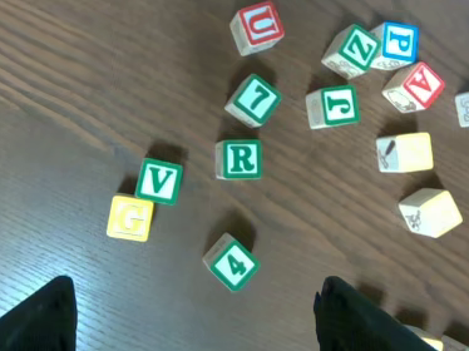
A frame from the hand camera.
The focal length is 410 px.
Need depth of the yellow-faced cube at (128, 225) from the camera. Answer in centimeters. 30 cm.
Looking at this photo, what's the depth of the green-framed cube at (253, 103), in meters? 0.31 m.
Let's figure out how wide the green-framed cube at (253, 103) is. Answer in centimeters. 3 cm.
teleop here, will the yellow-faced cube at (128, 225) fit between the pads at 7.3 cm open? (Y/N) Y.
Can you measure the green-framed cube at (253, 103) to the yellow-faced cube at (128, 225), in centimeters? 13 cm.
